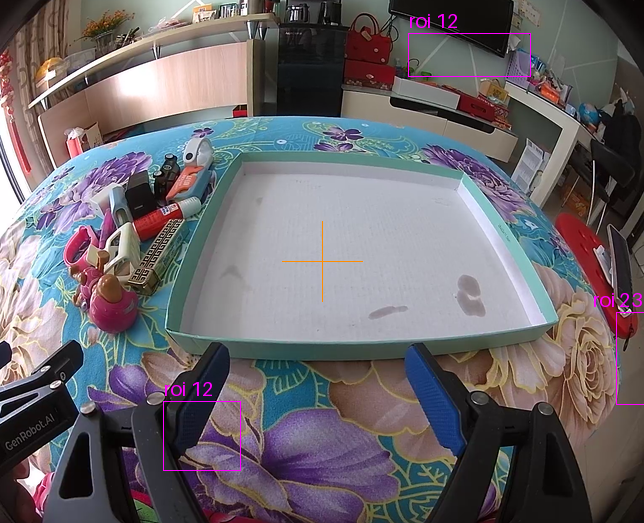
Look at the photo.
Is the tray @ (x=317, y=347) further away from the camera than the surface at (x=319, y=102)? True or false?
False.
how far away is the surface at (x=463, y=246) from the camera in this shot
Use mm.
235 mm.
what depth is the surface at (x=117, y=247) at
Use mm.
179 mm.
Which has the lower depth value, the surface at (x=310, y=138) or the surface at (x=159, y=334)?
The surface at (x=159, y=334).
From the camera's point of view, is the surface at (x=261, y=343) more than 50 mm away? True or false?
True.
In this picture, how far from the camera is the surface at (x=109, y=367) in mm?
125 mm.
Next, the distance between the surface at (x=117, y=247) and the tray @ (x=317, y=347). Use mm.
197 mm.
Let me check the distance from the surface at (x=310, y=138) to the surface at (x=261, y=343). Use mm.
348 mm.
